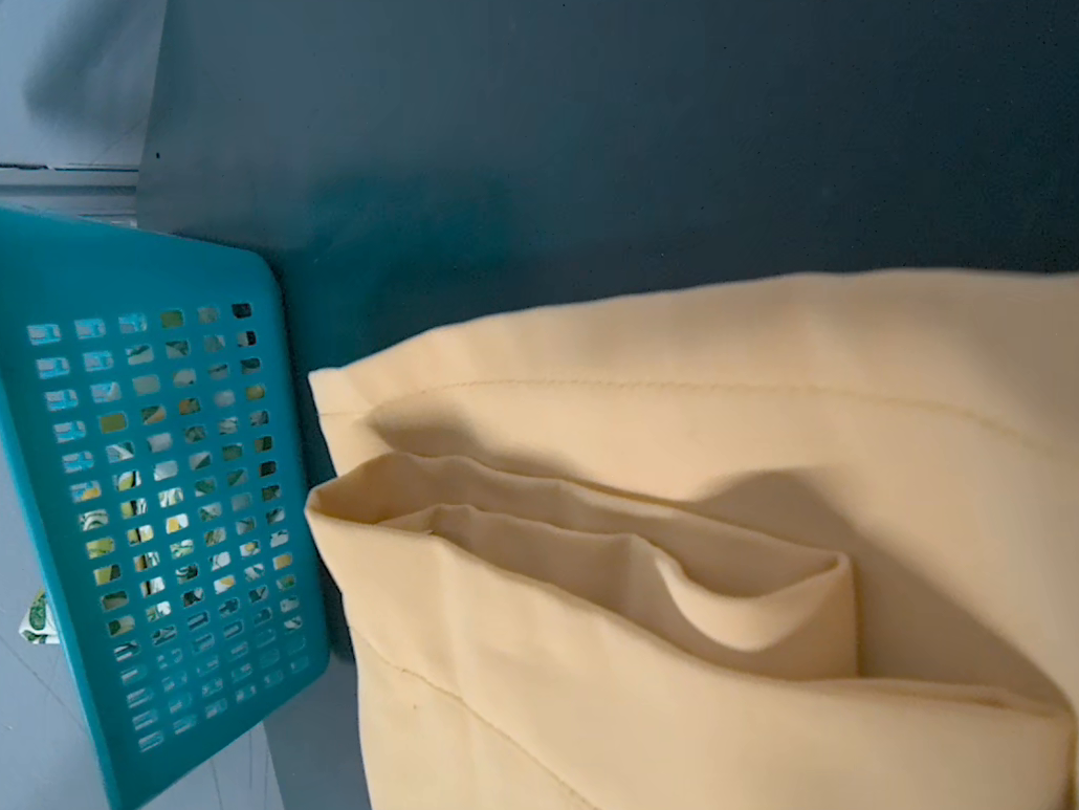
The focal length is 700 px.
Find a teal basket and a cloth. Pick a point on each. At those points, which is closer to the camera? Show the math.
Teal basket: at (129, 331), depth: about 25.8 cm
Cloth: at (827, 579), depth: about 9.3 cm
Compare the depths: 9.3 < 25.8
Answer: cloth
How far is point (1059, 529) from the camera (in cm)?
7.2
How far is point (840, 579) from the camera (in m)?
0.093
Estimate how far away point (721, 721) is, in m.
0.103
